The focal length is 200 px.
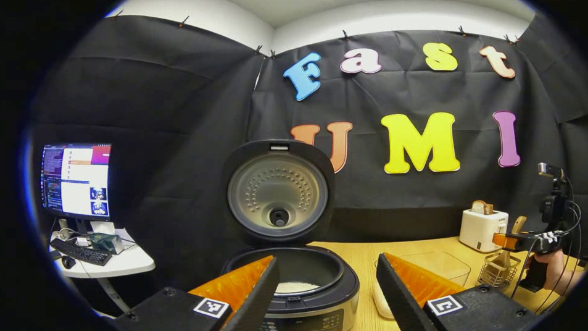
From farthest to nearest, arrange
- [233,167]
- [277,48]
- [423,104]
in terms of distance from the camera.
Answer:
[277,48], [423,104], [233,167]

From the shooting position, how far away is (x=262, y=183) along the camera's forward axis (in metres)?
0.356

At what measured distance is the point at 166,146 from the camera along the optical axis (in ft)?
2.565

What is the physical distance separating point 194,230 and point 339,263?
807 millimetres

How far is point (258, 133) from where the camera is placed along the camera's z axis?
105.7cm

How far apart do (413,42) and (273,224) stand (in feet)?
3.697

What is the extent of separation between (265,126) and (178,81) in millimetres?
573

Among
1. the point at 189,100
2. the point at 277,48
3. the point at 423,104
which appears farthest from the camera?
the point at 277,48

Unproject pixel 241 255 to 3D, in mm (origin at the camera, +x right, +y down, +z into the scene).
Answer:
(-103, 182, 315)

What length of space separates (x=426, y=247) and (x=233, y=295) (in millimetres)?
744

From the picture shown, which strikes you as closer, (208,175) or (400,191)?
(400,191)

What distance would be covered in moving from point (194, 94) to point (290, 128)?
1.844 feet

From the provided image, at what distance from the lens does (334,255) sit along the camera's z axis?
1.068 ft

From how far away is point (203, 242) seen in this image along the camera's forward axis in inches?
33.25

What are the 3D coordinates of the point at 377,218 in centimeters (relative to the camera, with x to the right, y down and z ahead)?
(34.1, 25.1, 72.6)

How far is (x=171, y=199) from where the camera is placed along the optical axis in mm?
780

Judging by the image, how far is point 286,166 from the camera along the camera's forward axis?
344 millimetres

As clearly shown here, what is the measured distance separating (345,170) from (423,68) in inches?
26.98

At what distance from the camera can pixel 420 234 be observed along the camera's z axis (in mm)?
642

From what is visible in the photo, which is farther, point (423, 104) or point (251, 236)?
point (423, 104)

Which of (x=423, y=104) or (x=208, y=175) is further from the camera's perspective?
(x=208, y=175)

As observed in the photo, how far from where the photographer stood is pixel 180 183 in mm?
820

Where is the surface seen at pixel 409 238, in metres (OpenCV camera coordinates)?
(0.475, 0.347, 0.662)
